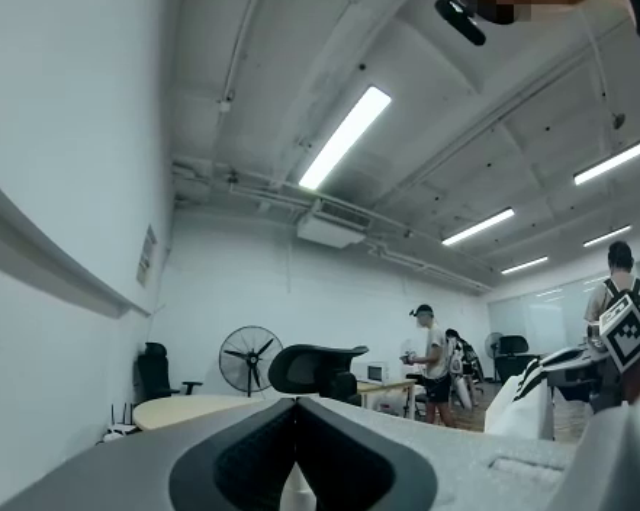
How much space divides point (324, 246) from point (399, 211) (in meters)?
1.627

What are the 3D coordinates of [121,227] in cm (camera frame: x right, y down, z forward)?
(-128.3, -22.8, 111.4)

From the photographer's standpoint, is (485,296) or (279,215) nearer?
(279,215)

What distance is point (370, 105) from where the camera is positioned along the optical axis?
4.979 feet

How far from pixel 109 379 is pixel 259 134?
9.030 feet

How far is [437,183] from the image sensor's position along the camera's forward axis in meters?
3.437

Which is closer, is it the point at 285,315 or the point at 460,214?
the point at 285,315

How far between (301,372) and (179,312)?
7.901 ft

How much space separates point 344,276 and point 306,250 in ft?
2.666

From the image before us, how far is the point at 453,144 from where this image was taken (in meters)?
2.441

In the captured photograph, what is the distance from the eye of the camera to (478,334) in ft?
19.358

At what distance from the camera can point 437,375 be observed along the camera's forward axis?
2063mm

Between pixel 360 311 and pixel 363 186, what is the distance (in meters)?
2.052

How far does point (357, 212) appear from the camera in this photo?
3.165 m

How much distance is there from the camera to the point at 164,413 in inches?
34.90

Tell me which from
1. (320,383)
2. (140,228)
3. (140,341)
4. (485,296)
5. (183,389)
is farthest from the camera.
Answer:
(485,296)

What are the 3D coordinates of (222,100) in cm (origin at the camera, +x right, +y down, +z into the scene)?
(-72.5, -124.3, 147.5)

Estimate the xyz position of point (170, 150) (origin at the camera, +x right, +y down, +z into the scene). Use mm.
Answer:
(-1515, -1151, 1916)

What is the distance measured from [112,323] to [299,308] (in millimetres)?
2353

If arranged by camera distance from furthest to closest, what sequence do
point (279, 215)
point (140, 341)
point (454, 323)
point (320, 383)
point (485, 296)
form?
point (485, 296) > point (454, 323) > point (279, 215) > point (140, 341) > point (320, 383)

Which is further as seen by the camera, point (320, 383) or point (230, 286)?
point (230, 286)

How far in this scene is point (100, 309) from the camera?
110.0 cm

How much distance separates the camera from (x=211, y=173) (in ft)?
7.587
